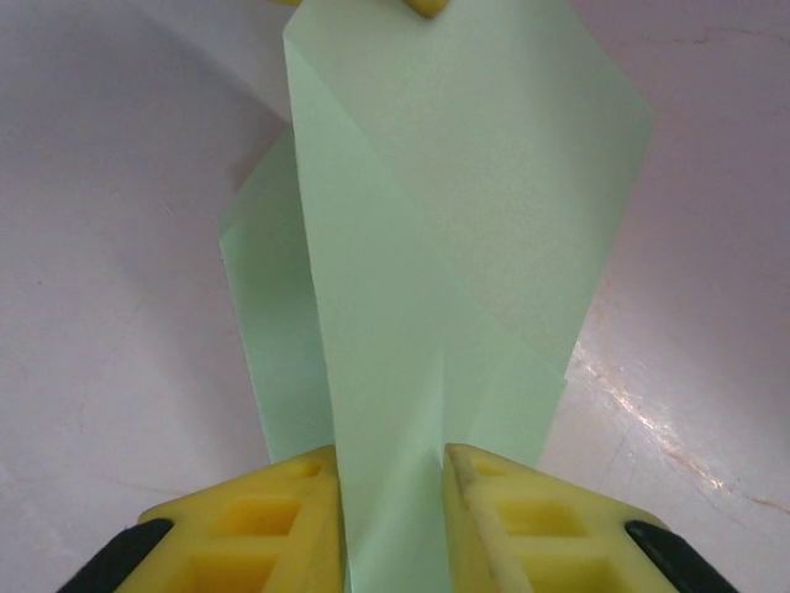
How far must the jaws travel forward to reach the level of the paper @ 457,198? Use centimetres. -> 6.2 cm
In the image from the wrist camera, what shift lines the gripper up on the paper @ 457,198? Use centimetres. -> right 1.6 cm, up 3.7 cm
